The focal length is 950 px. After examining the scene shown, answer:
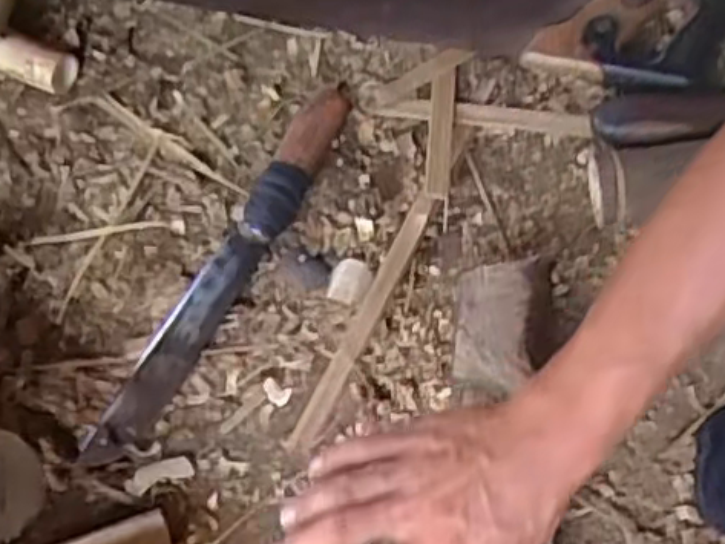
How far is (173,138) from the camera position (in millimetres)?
826

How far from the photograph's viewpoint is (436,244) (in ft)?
2.476

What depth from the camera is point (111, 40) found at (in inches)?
34.65

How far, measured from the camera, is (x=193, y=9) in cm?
88.6

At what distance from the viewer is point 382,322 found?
72.7cm

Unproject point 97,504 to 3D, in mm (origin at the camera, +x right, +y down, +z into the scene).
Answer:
(-187, 165, 695)

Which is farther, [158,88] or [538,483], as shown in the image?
[158,88]

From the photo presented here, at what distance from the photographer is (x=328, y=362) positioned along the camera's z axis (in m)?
0.724

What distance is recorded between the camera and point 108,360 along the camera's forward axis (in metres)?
0.752

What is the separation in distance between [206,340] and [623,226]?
33.2cm

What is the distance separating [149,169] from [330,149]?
0.510 ft

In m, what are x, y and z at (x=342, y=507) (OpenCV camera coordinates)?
(-0.010, 0.124, 0.508)

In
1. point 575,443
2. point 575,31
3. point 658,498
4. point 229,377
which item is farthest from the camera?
point 575,31

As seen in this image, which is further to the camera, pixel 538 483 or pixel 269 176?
pixel 269 176

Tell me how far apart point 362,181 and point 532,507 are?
378mm

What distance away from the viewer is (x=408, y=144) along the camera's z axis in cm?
80.1

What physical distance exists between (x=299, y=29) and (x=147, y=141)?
0.548 feet

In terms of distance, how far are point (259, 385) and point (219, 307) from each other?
0.237 feet

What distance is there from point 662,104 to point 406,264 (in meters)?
0.243

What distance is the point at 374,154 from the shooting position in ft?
2.632

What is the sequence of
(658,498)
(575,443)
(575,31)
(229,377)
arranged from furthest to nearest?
(575,31) → (229,377) → (658,498) → (575,443)

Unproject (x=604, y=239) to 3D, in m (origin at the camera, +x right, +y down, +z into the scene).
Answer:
(0.192, -0.025, 0.743)

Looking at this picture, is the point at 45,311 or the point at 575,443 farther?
the point at 45,311
